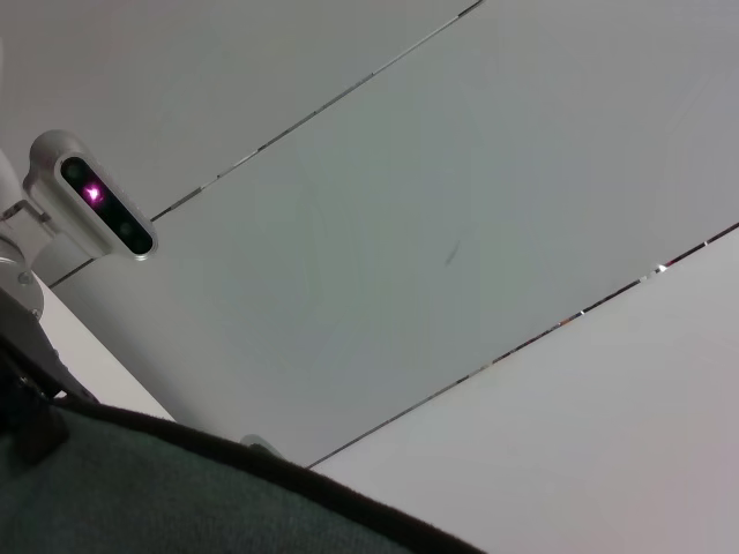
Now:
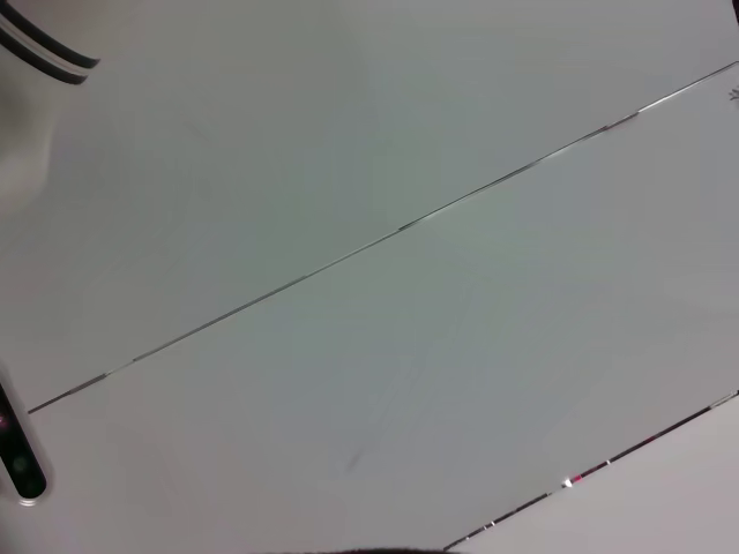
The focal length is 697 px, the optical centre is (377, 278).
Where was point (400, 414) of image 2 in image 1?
[485, 213]
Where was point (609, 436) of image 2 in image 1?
[707, 219]
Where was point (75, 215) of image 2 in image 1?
[137, 29]
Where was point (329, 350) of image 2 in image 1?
[409, 152]
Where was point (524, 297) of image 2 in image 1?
[617, 75]
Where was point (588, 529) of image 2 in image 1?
[682, 311]
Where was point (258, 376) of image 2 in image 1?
[339, 185]
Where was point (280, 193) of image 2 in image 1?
out of view
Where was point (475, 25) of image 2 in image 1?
out of view
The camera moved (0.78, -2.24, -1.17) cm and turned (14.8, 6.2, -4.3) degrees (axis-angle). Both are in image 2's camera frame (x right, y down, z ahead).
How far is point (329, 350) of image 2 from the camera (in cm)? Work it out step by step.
Same point in image 1: (409, 152)
Lens distortion: small
Without the rotation = (409, 152) rotated by (-14.8, -6.2, 4.3) degrees = (336, 333)
Parallax in y = 333 - 350 = -17 px
Pixels from centre = 333 - 278 = 55 px
Depth = (focal length * move down - pixels from centre * move ahead) / parallax = (697 * (-2.24) - 55 * (-1.17)) / (-17) = (-1561.28 - (-64.35)) / (-17) = -1496.93 / (-17) = 88.1 cm
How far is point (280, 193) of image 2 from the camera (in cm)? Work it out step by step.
Same point in image 1: out of view, so can't triangulate
Estimated depth: about 85.7 cm
